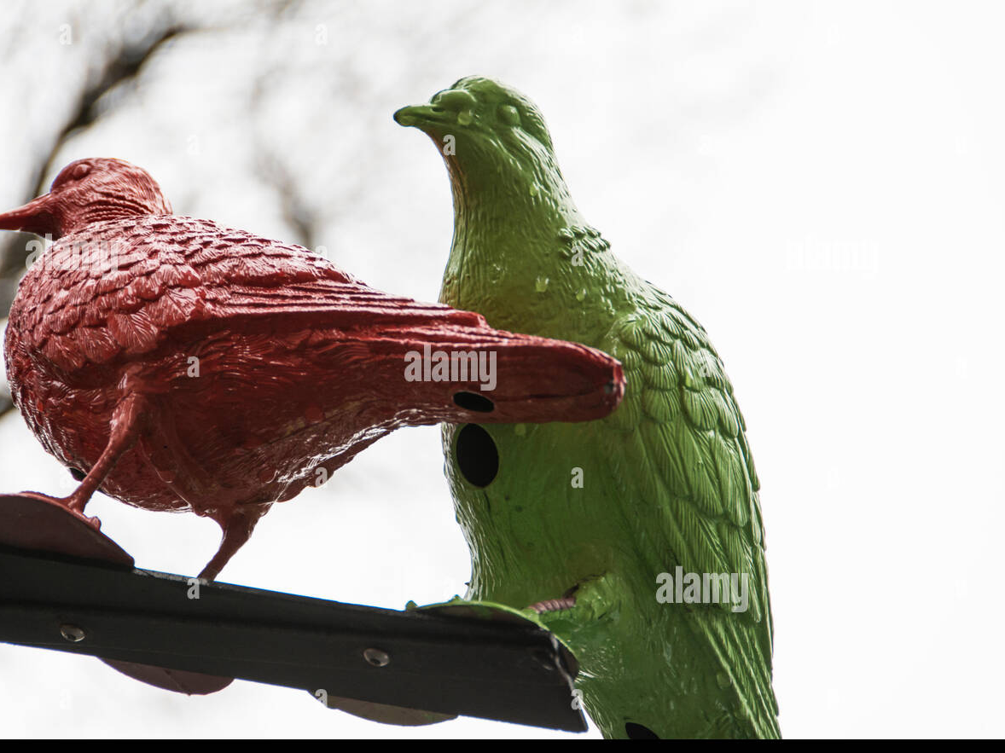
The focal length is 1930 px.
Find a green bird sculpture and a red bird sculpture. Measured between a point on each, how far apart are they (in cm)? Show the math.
Green bird sculpture: at (620, 476), depth ≈ 87.1 cm
Red bird sculpture: at (241, 358), depth ≈ 79.4 cm
Gap across the image ≈ 17.1 cm
Depth gap = 87.1 - 79.4 = 7.7 cm
Total distance = √(gap across the image² + depth gap²) = √(17.1² + 7.7²) = 18.8 cm
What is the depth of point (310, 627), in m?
0.77
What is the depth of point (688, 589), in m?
0.87
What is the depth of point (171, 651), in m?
0.81
